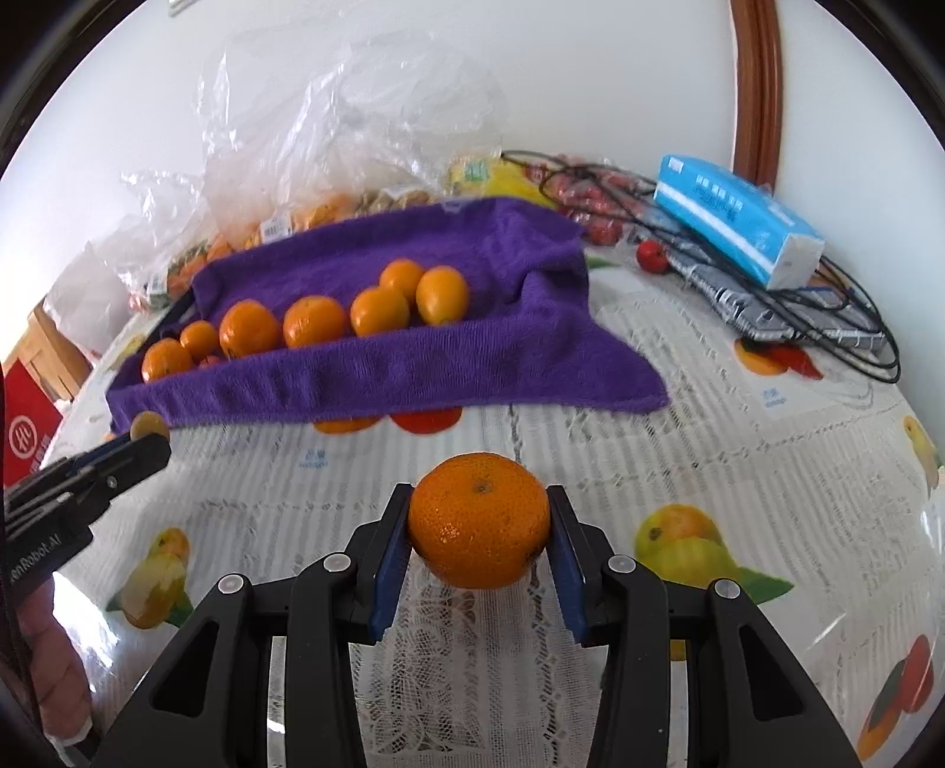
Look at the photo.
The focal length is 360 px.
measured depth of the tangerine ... 9.1 centimetres
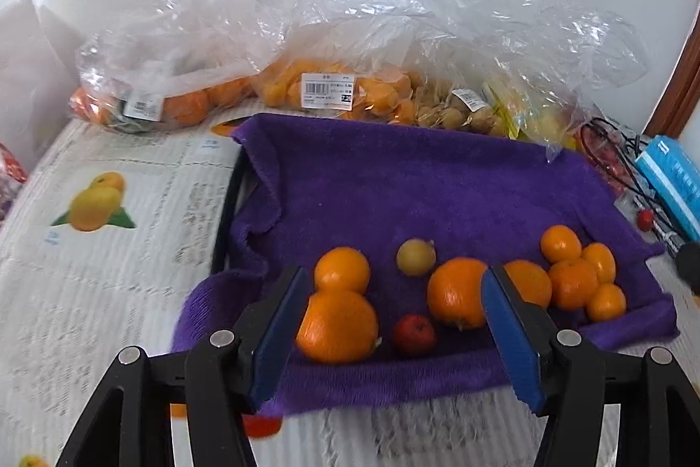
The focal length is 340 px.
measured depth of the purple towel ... 28.4 centimetres
